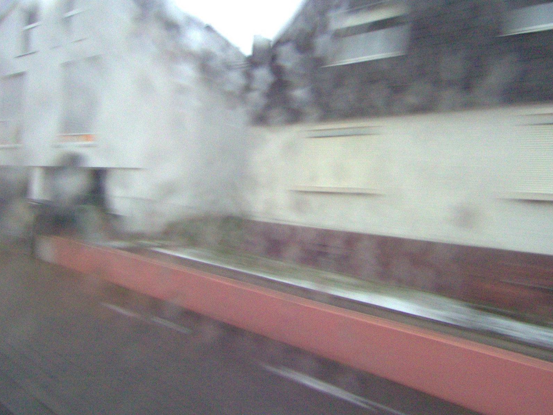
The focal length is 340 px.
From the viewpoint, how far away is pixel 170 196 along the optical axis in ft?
28.6

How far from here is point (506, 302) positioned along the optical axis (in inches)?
162

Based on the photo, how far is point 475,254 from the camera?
18.5ft

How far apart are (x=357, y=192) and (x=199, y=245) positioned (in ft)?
11.4

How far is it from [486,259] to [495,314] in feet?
5.49

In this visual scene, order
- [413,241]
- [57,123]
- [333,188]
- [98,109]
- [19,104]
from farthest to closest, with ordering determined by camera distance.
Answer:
[19,104], [57,123], [98,109], [333,188], [413,241]

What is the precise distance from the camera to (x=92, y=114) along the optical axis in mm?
8926

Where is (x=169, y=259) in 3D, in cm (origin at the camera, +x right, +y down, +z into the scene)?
(-176, 82, 547)

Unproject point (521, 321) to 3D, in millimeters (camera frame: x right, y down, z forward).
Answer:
(2721, 1225, 3927)

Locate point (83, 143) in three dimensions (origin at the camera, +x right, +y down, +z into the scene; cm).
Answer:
(-526, -167, 905)

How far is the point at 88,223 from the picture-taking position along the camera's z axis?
7155 mm

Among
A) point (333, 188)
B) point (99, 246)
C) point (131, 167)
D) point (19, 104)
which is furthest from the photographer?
point (19, 104)

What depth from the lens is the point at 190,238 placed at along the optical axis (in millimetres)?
8271

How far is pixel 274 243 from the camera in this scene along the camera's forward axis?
750 cm

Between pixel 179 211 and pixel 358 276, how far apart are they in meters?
5.02

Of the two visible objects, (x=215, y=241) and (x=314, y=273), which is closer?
(x=314, y=273)

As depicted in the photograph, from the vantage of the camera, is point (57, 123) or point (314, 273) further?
point (57, 123)

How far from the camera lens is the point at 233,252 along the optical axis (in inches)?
277

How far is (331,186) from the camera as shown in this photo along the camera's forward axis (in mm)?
7023

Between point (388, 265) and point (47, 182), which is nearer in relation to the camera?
point (388, 265)

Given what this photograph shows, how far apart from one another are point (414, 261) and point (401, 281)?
41cm

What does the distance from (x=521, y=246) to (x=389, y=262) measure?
6.38 ft

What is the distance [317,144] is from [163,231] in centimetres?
407
